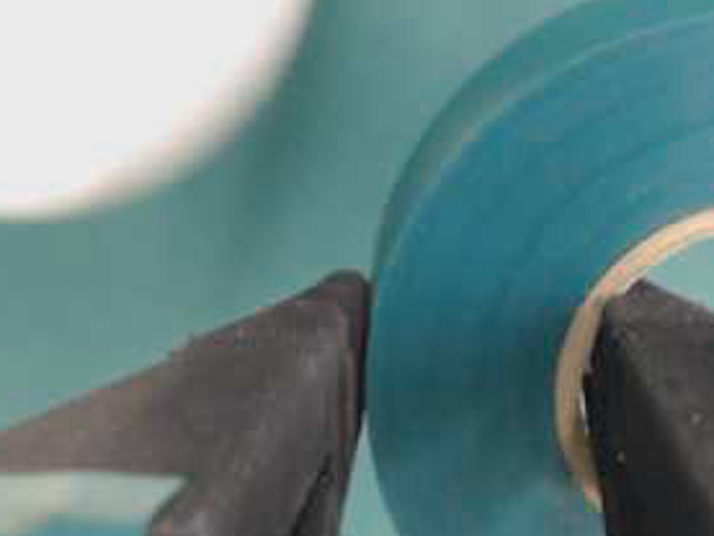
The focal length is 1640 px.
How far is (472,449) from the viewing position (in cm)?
14.8

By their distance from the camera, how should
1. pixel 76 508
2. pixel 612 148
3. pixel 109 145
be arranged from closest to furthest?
pixel 76 508, pixel 612 148, pixel 109 145

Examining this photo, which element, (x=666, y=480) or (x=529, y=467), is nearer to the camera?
(x=666, y=480)

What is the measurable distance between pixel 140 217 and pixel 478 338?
0.084 meters

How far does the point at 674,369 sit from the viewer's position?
0.391 feet

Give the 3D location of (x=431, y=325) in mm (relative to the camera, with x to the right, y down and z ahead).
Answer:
(7, 5, 145)

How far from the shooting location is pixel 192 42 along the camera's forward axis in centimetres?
17.2

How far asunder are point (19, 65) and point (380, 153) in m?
0.052

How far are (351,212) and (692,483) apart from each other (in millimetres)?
126

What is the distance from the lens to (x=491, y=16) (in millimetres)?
218

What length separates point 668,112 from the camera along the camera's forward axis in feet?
0.451

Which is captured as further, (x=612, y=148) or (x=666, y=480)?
(x=612, y=148)

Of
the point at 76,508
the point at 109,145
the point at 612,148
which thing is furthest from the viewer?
the point at 109,145

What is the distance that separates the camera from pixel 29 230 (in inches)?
8.53

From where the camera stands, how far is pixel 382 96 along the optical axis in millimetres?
219

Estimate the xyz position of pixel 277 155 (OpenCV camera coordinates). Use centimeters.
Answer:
(-1.1, -1.5, 21.9)

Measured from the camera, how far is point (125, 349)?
0.728 feet

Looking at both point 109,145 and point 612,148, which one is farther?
point 109,145

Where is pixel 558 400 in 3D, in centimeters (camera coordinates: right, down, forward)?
(1.8, 1.2, 14.6)

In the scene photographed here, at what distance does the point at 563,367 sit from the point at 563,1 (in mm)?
87

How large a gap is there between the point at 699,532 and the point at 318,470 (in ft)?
0.139

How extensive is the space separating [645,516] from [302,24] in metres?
0.111

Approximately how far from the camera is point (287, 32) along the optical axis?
0.215 m
